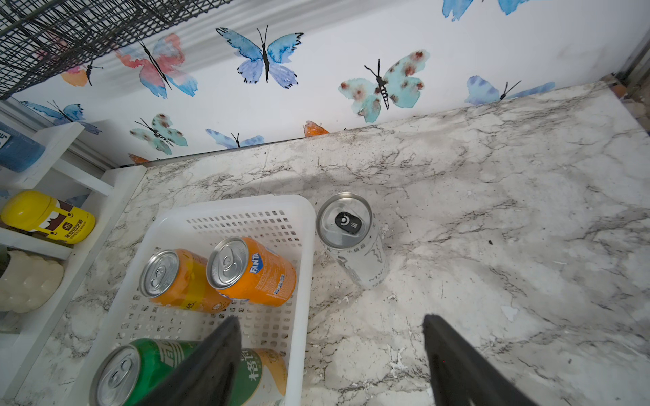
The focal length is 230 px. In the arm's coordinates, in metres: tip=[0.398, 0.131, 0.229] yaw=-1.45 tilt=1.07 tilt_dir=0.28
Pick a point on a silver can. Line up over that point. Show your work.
Silver can: pixel (346, 220)
Where the gripper would land: (379, 353)
Gap right in the picture: about -0.004 m
Gap up in the picture: about 0.089 m
Picture right, in the arm's axes = (cos(yaw), sin(yaw)) = (cos(-1.45), sin(-1.45)) = (0.121, -0.993)
Picture up, in the arm's axes = (-sin(yaw), cos(yaw)) = (0.993, 0.121)
Move = gap right * picture right + gap up * picture up = -0.004 * (0.121, -0.993) + 0.089 * (0.993, 0.121) = (0.088, 0.015) m
Goal = tip + move = (0.398, 0.131) + (0.088, 0.015) = (0.486, 0.146) m
Distance to move = sqrt(0.088^2 + 0.015^2) = 0.089 m
Lined up before moving (within 0.02 m)? 0.089 >= 0.02, so no
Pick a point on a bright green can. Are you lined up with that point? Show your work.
Bright green can: pixel (136, 367)
Where the gripper would land: (379, 353)
Gap right in the picture: about -0.228 m
Gap up in the picture: about -0.016 m
Picture right, in the arm's axes = (cos(yaw), sin(yaw)) = (cos(-1.45), sin(-1.45)) = (0.121, -0.993)
Picture up, in the arm's axes = (-sin(yaw), cos(yaw)) = (0.993, 0.121)
Move = gap right * picture right + gap up * picture up = -0.228 * (0.121, -0.993) + (-0.016) * (0.993, 0.121) = (-0.043, 0.224) m
Goal = tip + move = (0.398, 0.131) + (-0.043, 0.224) = (0.355, 0.355) m
Distance to move = sqrt((-0.043)^2 + 0.224^2) = 0.228 m
Lined up (within 0.02 m)? 0.228 >= 0.02, so no
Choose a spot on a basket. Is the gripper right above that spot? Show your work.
Basket: pixel (272, 219)
Where the gripper would land: (379, 353)
Gap right in the picture: about -0.120 m
Gap up in the picture: about 0.142 m
Picture right, in the arm's axes = (cos(yaw), sin(yaw)) = (cos(-1.45), sin(-1.45)) = (0.121, -0.993)
Picture up, in the arm's axes = (-sin(yaw), cos(yaw)) = (0.993, 0.121)
Move = gap right * picture right + gap up * picture up = -0.120 * (0.121, -0.993) + 0.142 * (0.993, 0.121) = (0.126, 0.136) m
Goal = tip + move = (0.398, 0.131) + (0.126, 0.136) = (0.524, 0.267) m
Distance to move = sqrt(0.126^2 + 0.136^2) = 0.185 m
Lined up (within 0.02 m)? 0.185 >= 0.02, so no
